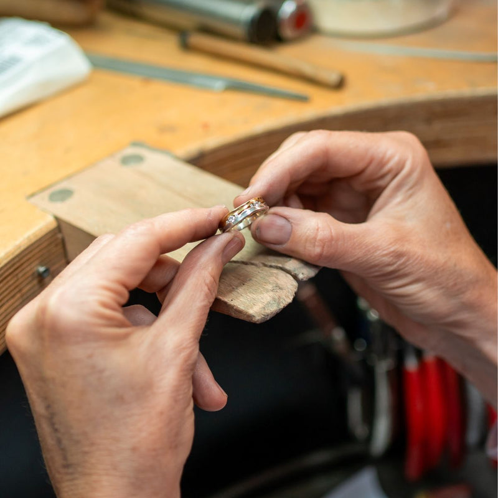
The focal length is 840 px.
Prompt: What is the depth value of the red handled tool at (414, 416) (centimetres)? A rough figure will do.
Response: 61 cm

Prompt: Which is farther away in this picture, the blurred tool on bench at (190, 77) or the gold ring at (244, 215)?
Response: the blurred tool on bench

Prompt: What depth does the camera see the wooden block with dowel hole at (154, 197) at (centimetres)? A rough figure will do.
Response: 38 cm

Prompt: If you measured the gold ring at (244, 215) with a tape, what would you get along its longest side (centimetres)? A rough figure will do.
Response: 2 cm

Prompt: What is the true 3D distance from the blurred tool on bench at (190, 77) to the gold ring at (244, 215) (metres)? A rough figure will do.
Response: 0.18 m

